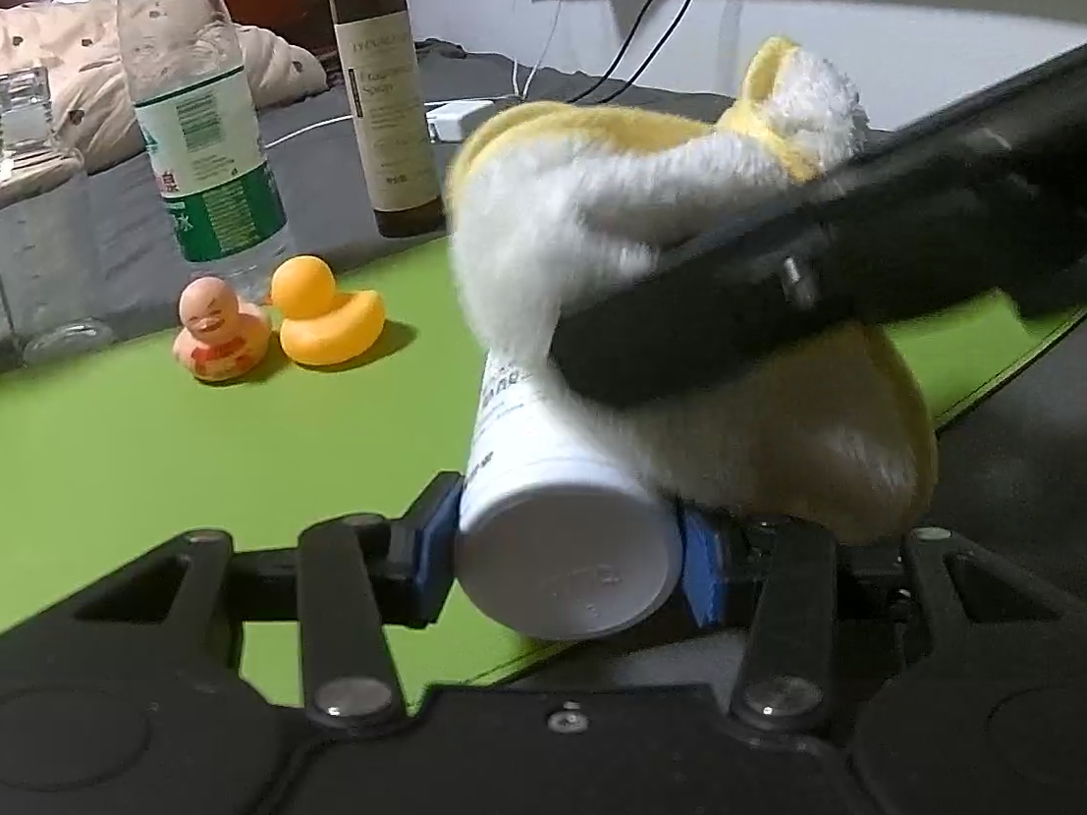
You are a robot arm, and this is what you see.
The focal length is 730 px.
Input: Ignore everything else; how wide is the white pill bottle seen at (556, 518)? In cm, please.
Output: approximately 4.4 cm
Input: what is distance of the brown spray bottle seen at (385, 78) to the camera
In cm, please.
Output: approximately 38.3 cm
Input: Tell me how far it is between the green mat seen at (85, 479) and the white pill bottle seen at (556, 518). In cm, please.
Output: approximately 20.1 cm
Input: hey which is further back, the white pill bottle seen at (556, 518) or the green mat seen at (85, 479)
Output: the green mat
